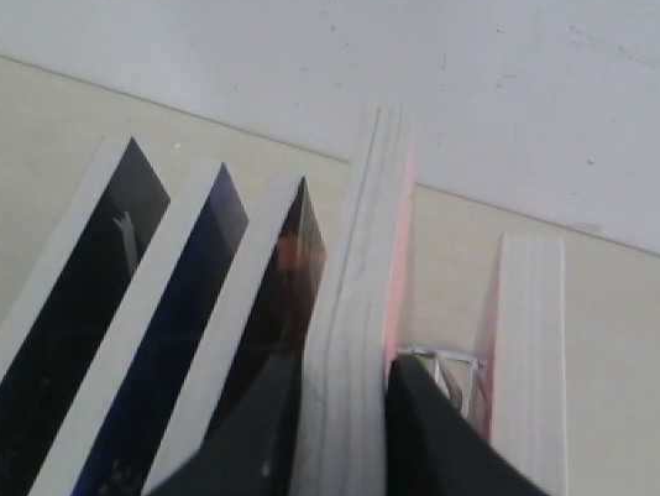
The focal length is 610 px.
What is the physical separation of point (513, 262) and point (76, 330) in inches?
5.23

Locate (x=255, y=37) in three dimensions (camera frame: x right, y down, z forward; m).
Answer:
(-0.050, -0.140, 0.407)

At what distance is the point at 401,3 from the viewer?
13.14 inches

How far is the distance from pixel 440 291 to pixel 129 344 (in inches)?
10.71

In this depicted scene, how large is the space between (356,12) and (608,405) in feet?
0.889

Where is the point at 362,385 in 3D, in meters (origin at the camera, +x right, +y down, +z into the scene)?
(0.005, 0.023, 0.102)

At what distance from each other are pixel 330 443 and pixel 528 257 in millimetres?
102

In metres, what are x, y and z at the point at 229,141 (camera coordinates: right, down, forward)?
(-0.081, -0.086, 0.494)

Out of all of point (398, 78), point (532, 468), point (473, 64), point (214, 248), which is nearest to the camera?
point (532, 468)

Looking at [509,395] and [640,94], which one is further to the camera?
[640,94]

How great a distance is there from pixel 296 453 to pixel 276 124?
0.412m

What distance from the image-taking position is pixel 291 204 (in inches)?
7.58

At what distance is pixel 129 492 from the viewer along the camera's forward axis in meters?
0.170

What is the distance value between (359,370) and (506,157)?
1.043ft

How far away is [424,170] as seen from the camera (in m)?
0.441

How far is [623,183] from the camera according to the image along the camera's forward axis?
0.368m

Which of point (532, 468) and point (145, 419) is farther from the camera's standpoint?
point (145, 419)

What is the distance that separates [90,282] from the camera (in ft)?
0.643

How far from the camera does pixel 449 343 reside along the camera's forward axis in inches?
15.26

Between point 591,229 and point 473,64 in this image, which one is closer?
point 473,64

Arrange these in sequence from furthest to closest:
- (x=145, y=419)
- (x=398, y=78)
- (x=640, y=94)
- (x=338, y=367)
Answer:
(x=398, y=78) → (x=640, y=94) → (x=145, y=419) → (x=338, y=367)

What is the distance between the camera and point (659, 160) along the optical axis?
0.342 m

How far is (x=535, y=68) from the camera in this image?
0.329m
